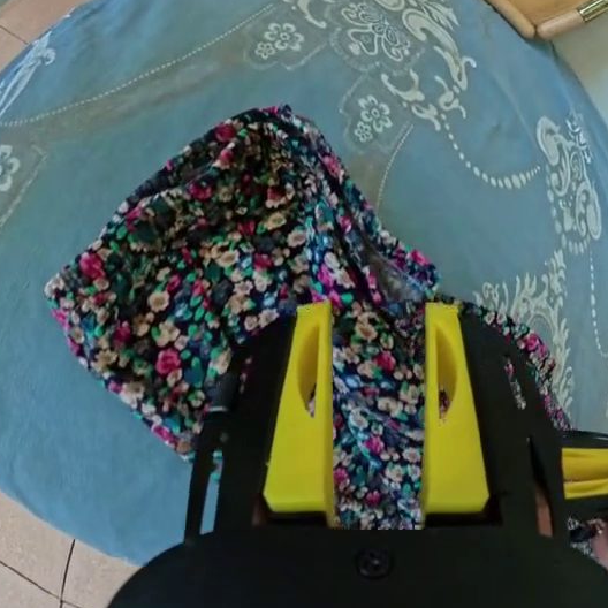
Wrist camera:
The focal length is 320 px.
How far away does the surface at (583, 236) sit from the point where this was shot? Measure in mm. 499 mm
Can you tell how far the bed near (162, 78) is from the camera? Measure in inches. 11 in
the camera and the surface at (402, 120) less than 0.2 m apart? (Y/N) N
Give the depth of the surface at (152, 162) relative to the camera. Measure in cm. 27 cm
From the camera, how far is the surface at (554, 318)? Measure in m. 0.46 m
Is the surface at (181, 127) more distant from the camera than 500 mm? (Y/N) N
